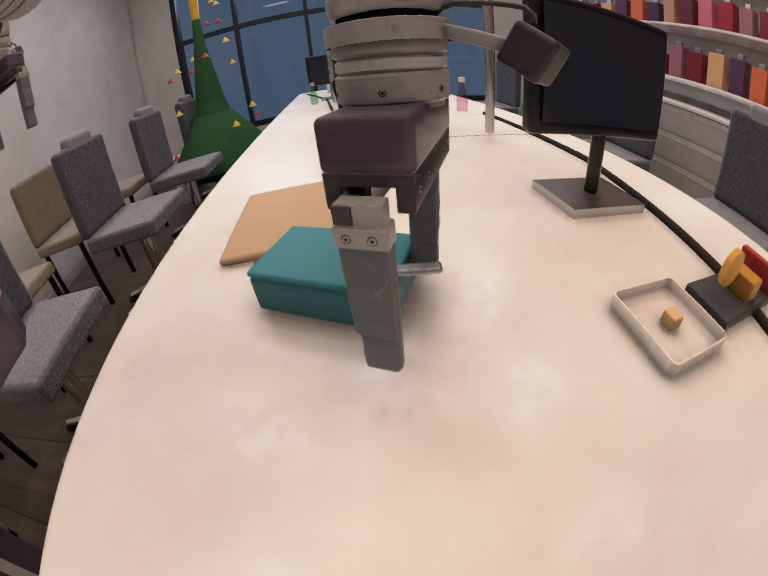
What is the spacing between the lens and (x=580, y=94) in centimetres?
35.1

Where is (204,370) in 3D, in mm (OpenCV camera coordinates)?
(-157, 72, 264)

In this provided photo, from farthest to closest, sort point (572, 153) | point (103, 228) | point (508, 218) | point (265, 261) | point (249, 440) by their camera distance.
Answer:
1. point (103, 228)
2. point (572, 153)
3. point (508, 218)
4. point (265, 261)
5. point (249, 440)

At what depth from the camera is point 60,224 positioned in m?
1.491

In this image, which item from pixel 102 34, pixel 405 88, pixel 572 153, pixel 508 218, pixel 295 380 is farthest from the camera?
pixel 102 34

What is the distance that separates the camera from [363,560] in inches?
5.68

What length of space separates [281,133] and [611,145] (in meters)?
1.863

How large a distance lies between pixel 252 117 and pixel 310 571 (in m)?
4.466

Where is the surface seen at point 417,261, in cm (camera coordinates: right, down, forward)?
(3.1, -2.4, 30.9)

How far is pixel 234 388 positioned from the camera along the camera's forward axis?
24.8cm

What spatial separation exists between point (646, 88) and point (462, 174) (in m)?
0.364

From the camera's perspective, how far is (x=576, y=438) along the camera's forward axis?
0.187m

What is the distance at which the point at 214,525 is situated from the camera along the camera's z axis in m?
0.158

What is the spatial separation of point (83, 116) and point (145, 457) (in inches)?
145.73

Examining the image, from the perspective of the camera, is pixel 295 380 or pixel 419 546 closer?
pixel 419 546

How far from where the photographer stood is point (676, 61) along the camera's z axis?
1405mm

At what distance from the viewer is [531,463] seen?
0.592 ft

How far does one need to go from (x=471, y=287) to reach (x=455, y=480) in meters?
0.191

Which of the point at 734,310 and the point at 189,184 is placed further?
the point at 189,184

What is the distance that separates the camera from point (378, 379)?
0.248 metres

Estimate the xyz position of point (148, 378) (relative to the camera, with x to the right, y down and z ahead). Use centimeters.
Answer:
(-22.0, 8.4, 25.7)

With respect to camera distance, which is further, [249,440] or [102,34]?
[102,34]

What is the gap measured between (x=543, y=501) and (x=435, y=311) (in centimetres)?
18.4
